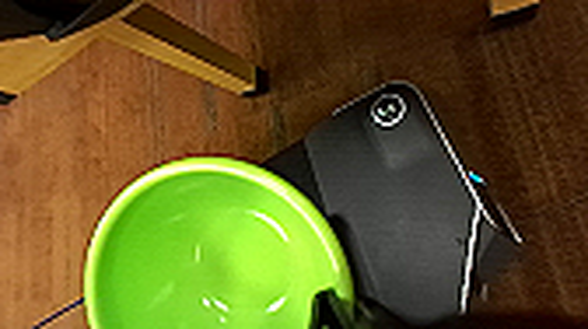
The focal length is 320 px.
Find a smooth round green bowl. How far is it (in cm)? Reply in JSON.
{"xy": [215, 253], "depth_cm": 16.4}
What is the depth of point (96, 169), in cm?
154.3
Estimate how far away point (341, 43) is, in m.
0.895
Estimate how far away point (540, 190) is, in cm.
63.2
